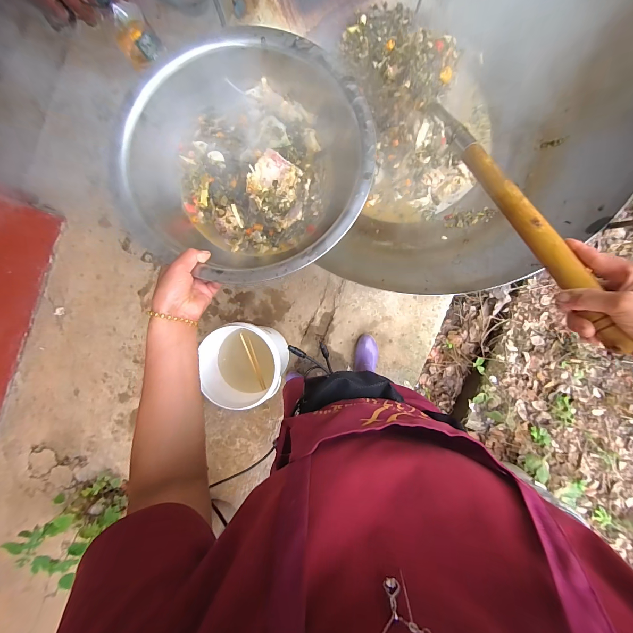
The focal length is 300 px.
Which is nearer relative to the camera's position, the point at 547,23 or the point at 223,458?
the point at 547,23

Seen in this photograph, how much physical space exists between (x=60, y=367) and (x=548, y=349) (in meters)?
2.210

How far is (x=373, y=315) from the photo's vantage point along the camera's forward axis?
1304mm

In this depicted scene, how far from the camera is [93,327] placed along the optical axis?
141.6 cm

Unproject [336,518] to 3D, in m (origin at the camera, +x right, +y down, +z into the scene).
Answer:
(0.013, 0.136, 0.201)

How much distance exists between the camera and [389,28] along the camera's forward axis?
1.989ft

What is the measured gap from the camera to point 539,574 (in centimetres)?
15.6

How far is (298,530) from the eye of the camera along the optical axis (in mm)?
195

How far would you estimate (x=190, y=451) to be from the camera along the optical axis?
340mm

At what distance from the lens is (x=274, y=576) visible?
17.5 centimetres

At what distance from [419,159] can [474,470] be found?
0.611m

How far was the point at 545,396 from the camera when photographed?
50.20 inches

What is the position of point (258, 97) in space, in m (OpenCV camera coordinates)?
(-0.089, -0.337, 0.461)

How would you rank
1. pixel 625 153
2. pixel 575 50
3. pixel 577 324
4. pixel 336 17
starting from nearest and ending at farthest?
1. pixel 577 324
2. pixel 625 153
3. pixel 575 50
4. pixel 336 17

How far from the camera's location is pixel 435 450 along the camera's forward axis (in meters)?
0.243

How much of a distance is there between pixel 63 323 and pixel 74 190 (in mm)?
614

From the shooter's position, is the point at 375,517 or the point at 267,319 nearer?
the point at 375,517

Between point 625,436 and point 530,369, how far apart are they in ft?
1.467

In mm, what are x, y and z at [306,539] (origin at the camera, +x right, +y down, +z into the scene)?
(-6, 140, 188)

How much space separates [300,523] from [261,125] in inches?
19.39

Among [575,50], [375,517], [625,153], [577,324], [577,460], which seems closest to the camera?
[375,517]

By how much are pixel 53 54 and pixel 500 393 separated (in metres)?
2.446
